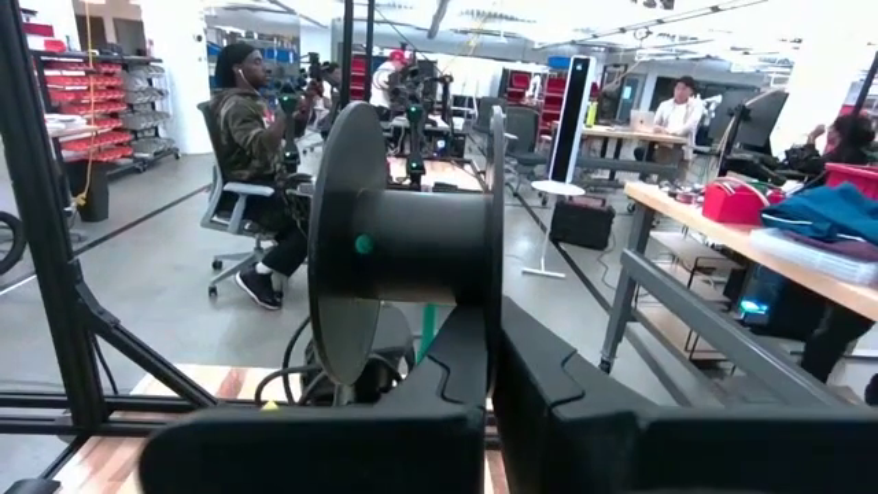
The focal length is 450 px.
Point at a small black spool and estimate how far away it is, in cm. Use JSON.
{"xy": [404, 244], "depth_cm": 10.7}
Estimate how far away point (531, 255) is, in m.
3.913
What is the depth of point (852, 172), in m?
1.374
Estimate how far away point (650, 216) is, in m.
1.961
